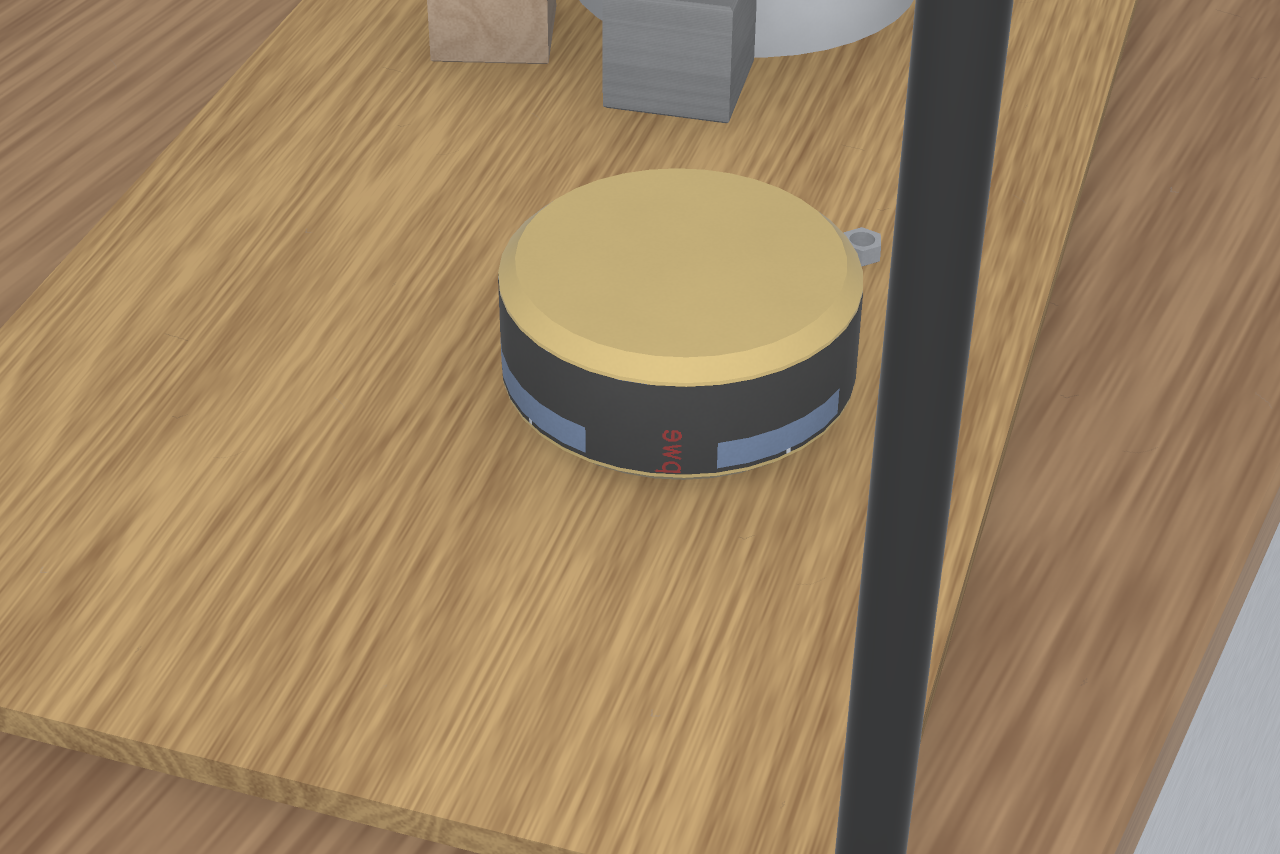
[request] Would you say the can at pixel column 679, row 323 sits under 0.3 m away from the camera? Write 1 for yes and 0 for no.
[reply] 0
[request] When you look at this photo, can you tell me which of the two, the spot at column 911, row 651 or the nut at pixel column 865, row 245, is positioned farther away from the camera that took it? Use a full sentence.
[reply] Of the spot at column 911, row 651 and the nut at pixel column 865, row 245, the more distant from the viewpoint is the nut at pixel column 865, row 245.
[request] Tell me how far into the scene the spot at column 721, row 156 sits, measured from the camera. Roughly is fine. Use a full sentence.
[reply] Measured from the camera, the spot at column 721, row 156 is 0.61 m away.
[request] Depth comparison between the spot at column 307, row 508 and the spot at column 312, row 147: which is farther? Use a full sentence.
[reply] Comparing the spot at column 312, row 147 and the spot at column 307, row 508, the more distant object is the spot at column 312, row 147.
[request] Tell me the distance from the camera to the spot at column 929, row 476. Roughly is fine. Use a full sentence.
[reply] The distance between the lens and the spot at column 929, row 476 is 0.33 m.
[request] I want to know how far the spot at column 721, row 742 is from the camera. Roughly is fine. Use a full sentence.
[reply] The camera sees the spot at column 721, row 742 at a depth of 0.44 m.
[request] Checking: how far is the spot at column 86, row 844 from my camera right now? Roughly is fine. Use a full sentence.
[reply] Seen from the camera, the spot at column 86, row 844 lies at a depth of 0.43 m.
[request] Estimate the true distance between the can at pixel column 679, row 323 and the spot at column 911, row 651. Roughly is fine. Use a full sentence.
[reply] The vector from the can at pixel column 679, row 323 to the spot at column 911, row 651 has a length of 0.15 m.
